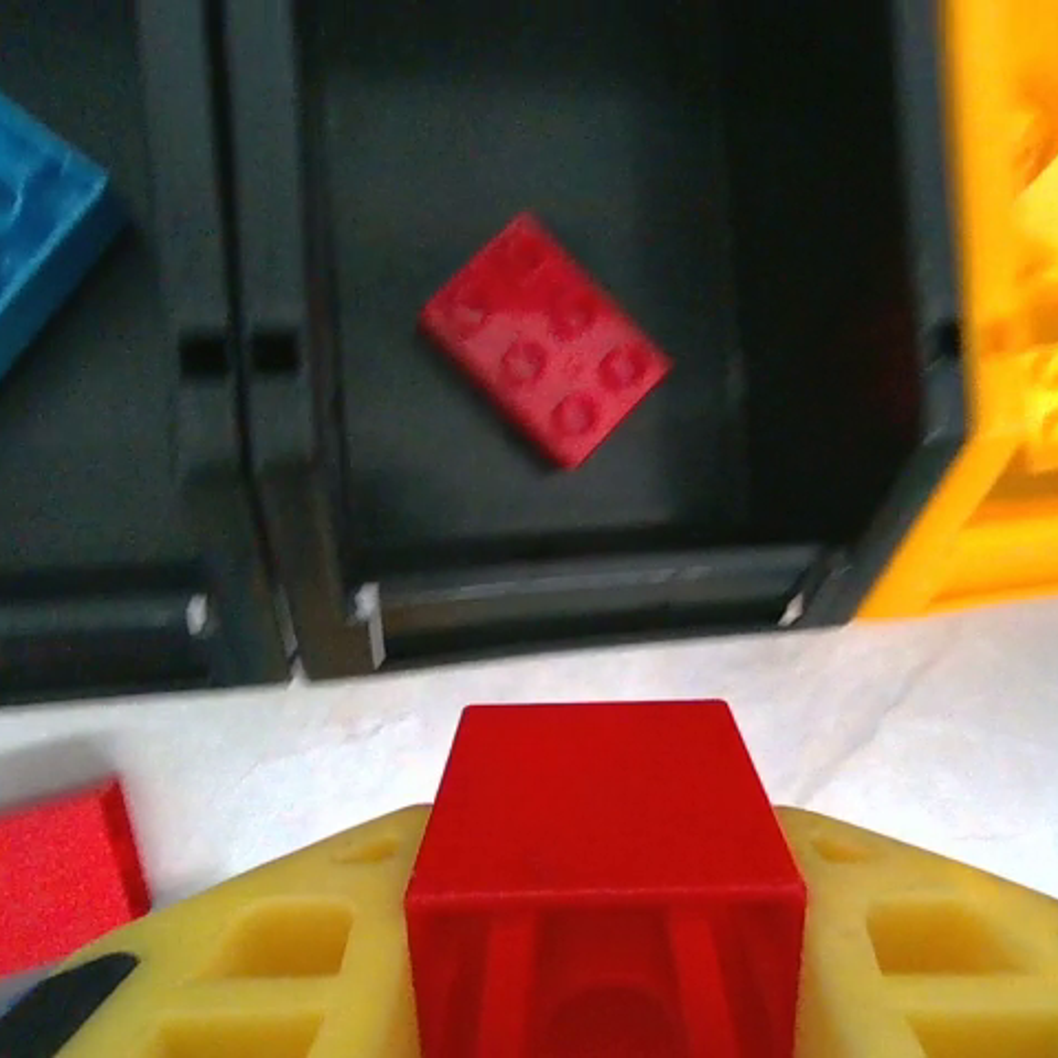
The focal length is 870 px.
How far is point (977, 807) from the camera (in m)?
0.244
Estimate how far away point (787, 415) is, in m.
0.199
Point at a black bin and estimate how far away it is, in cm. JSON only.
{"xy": [730, 155], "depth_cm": 21.6}
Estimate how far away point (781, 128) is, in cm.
19.0
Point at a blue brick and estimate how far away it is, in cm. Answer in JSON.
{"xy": [9, 210], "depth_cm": 16.5}
